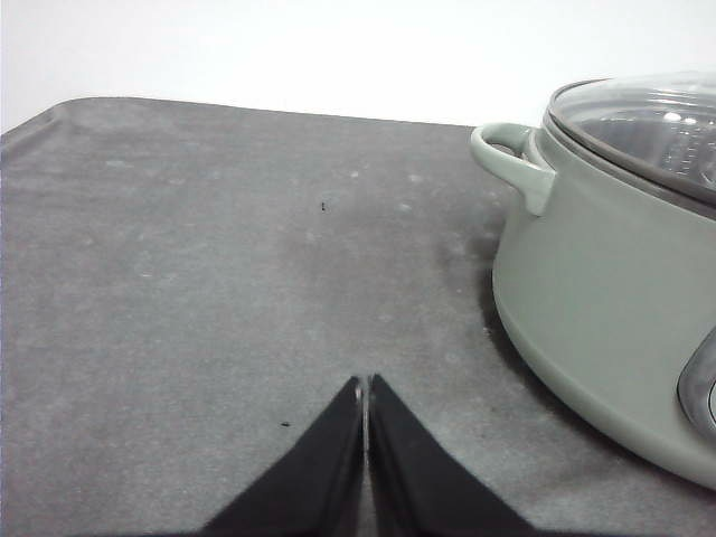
The spot at pixel (96, 515) — depth?
A: 0.56 metres
B: 0.34 metres
C: 0.13 metres
D: 0.21 metres
D: 0.21 metres
Hey, which is nearer the camera, the spot at pixel (120, 159) or the spot at pixel (497, 37)?
A: the spot at pixel (120, 159)
B: the spot at pixel (497, 37)
A: the spot at pixel (120, 159)
From the camera, how far is the spot at pixel (470, 333)?
A: 0.33 metres
B: 0.66 metres
A: 0.33 metres
